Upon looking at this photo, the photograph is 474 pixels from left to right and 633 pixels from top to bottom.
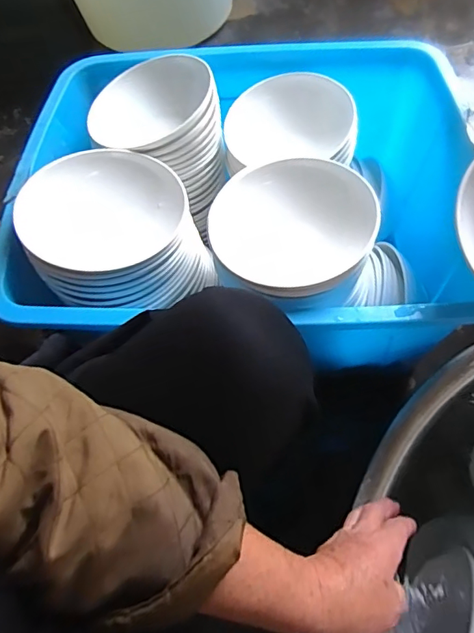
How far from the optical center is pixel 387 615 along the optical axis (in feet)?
1.338

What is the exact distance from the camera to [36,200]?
57.4 cm

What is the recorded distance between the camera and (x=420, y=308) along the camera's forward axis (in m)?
0.479

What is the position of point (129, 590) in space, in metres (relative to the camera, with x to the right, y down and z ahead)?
(-0.062, 0.157, 0.348)

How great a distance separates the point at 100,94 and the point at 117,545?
592 mm

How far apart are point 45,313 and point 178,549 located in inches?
11.12

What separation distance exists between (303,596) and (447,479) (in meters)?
0.341

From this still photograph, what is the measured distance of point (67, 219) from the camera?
58.9cm

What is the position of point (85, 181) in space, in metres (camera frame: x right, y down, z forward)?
(-0.184, -0.176, 0.588)

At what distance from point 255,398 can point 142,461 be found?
0.367 feet

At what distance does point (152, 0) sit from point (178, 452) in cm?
112.5

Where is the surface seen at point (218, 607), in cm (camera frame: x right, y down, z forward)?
(-0.8, 18.5, 38.2)

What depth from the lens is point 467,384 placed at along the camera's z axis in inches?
23.69

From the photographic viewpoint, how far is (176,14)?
111.2 cm

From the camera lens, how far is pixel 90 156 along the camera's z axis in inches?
23.36

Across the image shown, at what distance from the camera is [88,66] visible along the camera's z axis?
688mm

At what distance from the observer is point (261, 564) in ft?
1.275
